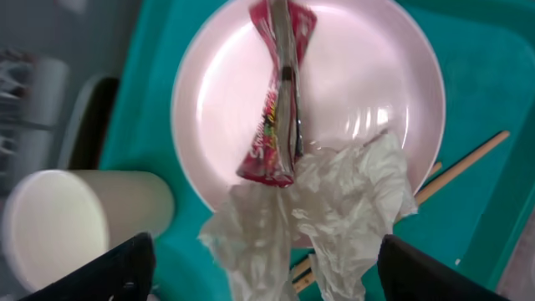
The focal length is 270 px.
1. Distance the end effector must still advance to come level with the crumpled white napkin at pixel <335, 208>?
Moving straight along its axis, the tool tip reaches the level of the crumpled white napkin at pixel <335, 208> after 0.071 meters.
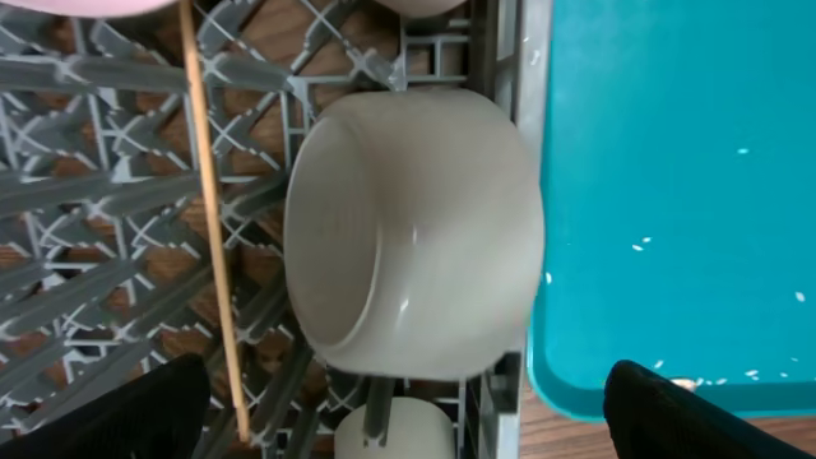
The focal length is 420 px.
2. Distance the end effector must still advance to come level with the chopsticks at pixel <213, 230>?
Moving straight along its axis, the tool tip reaches the level of the chopsticks at pixel <213, 230> after 0.130 meters.
